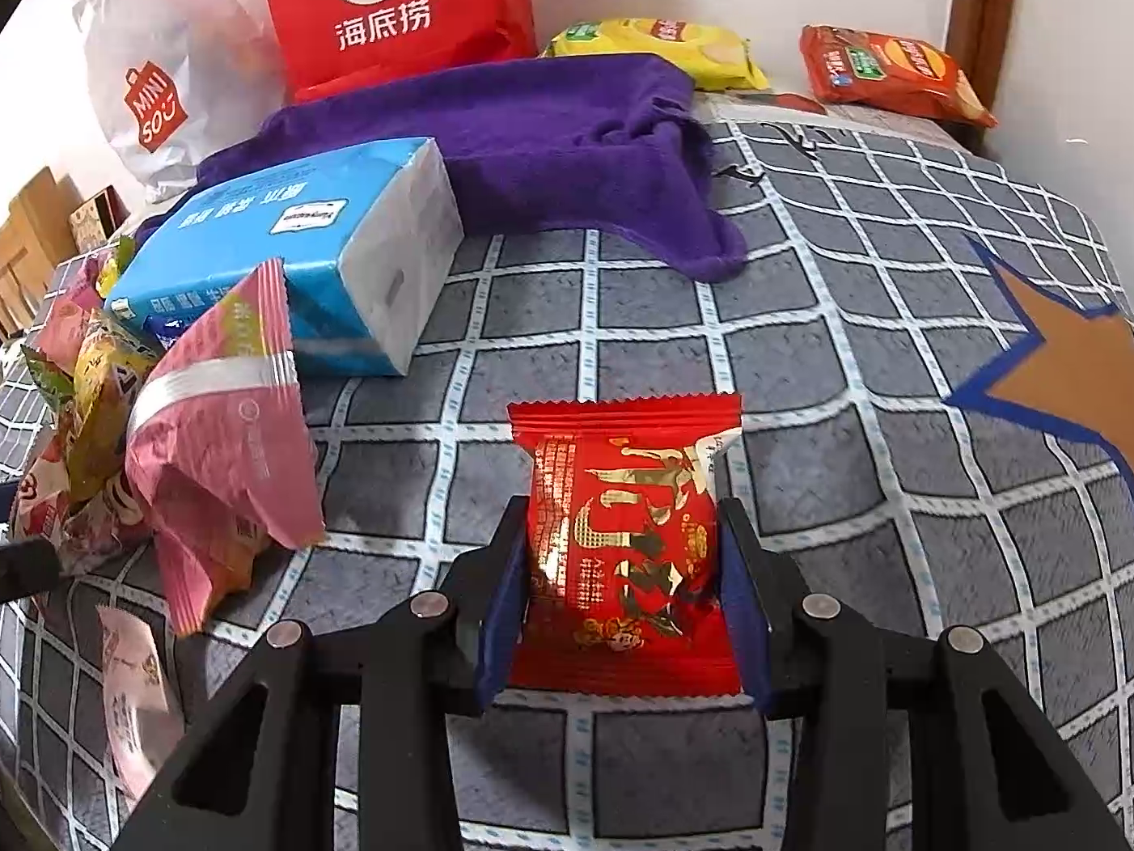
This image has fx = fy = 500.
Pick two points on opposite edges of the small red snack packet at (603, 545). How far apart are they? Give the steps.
True size ≈ 3.8 cm
Opposite edges: (529, 546), (716, 544)
Size in pixels = √((716 − 529)² + (546 − 544)²) = 187 px
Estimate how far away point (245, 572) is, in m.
0.103
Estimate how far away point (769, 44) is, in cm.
41.4
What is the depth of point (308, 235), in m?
0.124
